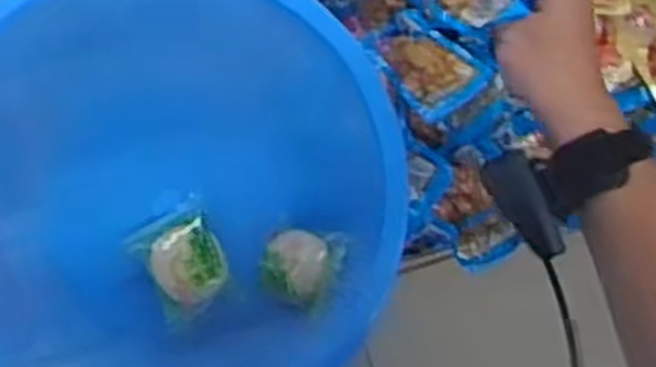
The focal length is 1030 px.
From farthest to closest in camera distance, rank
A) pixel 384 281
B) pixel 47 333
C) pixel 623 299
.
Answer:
pixel 47 333 → pixel 384 281 → pixel 623 299

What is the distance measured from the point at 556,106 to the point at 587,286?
0.112m

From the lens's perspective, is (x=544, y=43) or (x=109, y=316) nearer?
(x=544, y=43)

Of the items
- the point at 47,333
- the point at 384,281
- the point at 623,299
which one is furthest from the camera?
the point at 47,333

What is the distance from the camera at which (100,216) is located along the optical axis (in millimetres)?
819

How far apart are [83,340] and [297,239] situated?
19.2 centimetres

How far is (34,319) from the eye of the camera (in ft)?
2.670

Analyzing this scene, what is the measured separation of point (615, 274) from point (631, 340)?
40 millimetres

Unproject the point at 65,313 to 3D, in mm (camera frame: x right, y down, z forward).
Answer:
(-209, 104, 817)

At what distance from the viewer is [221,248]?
0.813 metres

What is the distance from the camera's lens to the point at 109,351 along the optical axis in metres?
0.813

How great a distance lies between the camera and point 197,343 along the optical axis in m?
0.793

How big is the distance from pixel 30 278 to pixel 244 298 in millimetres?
174

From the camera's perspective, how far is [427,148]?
0.840 meters

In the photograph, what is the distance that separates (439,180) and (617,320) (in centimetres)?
25.3

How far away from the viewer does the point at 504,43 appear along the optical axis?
63.8 cm

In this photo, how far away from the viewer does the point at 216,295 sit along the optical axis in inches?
31.32

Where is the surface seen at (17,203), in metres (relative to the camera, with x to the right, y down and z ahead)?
(-0.245, 0.016, 0.811)

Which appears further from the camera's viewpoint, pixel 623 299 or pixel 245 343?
pixel 245 343

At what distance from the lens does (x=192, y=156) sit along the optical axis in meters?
0.808

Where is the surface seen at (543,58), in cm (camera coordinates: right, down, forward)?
(13.0, -7.5, 62.6)

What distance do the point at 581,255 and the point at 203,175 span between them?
1.023ft

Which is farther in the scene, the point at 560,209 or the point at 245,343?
the point at 245,343
